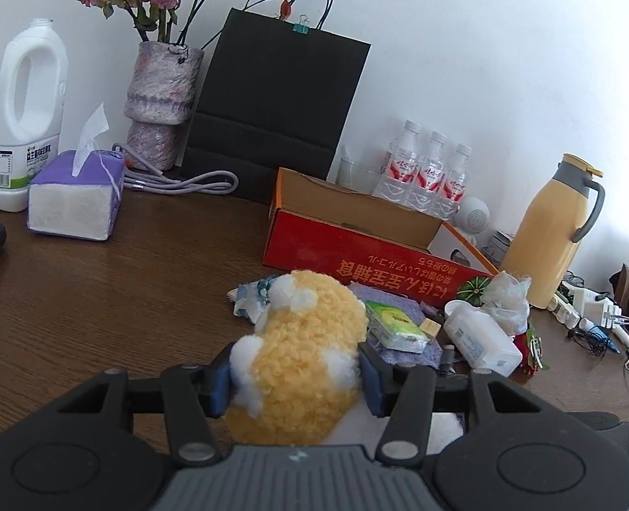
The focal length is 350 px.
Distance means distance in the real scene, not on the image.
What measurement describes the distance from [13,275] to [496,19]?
0.932 metres

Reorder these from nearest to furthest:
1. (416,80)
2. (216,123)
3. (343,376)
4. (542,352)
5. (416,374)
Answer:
(416,374)
(343,376)
(542,352)
(216,123)
(416,80)

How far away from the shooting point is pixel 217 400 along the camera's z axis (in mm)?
99

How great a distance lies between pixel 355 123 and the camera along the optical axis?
66.5 centimetres

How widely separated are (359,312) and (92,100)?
0.750 meters

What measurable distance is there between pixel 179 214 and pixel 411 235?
41.5 centimetres

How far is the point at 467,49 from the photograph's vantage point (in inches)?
23.48

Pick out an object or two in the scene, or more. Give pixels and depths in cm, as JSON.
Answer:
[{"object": "plush sheep", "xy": [301, 353], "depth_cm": 12.7}]

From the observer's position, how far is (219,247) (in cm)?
40.6

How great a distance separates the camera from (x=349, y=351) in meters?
0.136

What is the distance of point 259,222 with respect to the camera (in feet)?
1.692

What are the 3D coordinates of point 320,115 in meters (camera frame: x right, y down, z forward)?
(0.011, -0.234, 0.549)

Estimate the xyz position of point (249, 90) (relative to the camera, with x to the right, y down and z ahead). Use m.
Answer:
(-0.105, -0.277, 0.530)

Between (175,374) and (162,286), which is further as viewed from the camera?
(162,286)

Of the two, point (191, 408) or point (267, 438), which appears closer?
point (191, 408)

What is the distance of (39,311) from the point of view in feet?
0.697

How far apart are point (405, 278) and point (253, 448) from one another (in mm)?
385

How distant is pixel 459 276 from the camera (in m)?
0.429
